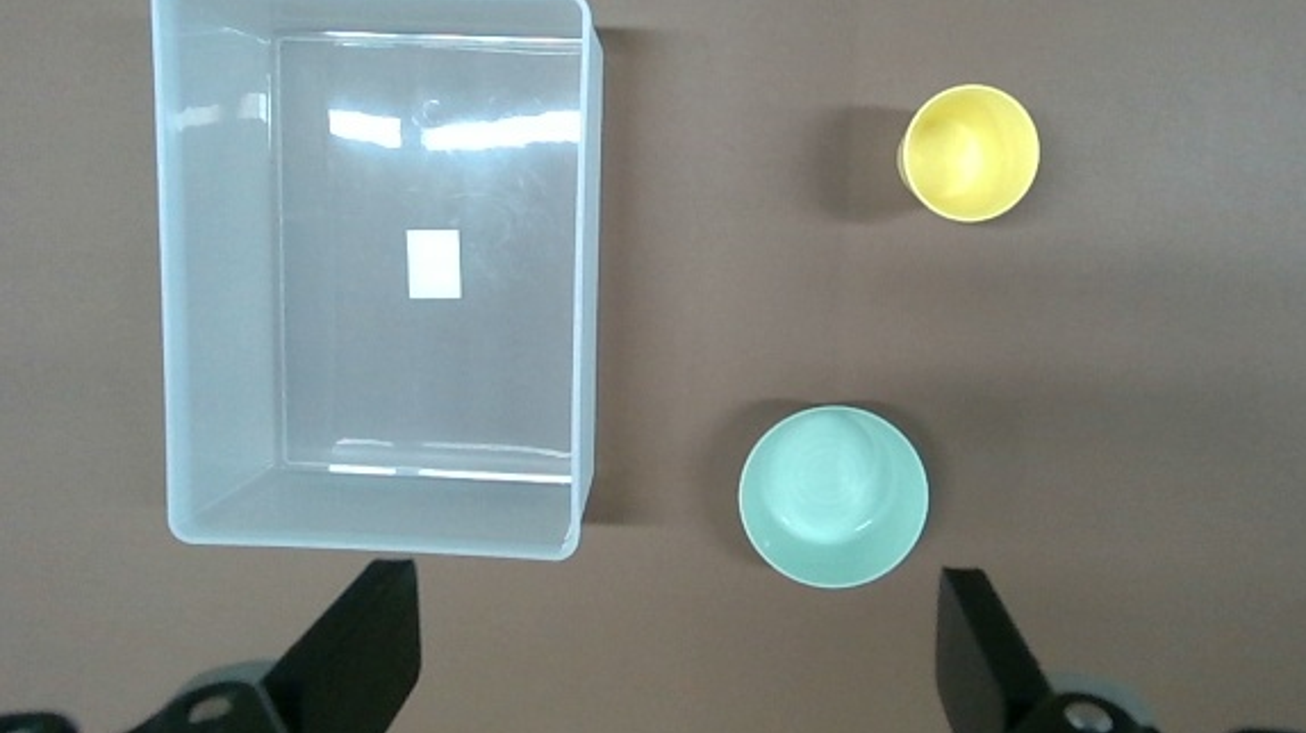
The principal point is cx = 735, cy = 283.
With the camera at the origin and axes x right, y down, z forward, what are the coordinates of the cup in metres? [0.152, -0.084, 0.576]
